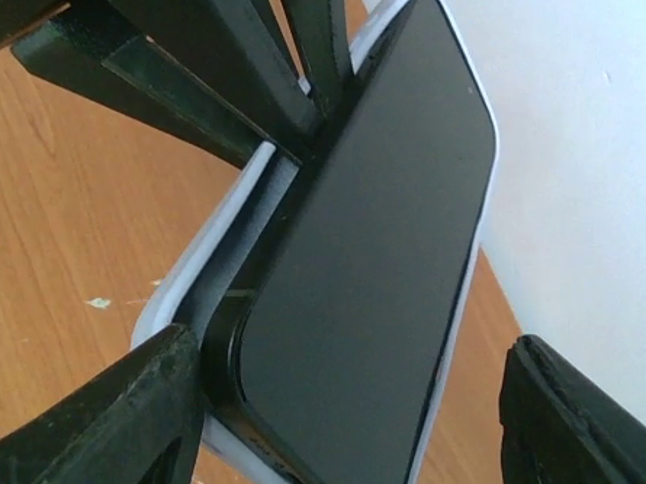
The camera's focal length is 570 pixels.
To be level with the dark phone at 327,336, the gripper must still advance 0.01 metres.
